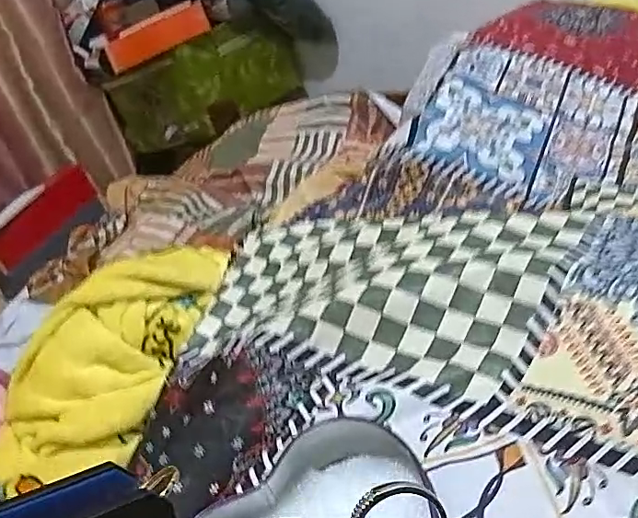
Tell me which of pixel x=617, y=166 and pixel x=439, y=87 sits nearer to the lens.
Pixel x=617, y=166 is closest.
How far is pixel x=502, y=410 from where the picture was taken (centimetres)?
The camera is 22.9 centimeters from pixel x=502, y=410.
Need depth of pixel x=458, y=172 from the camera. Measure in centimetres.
Approximately 50.6 centimeters.
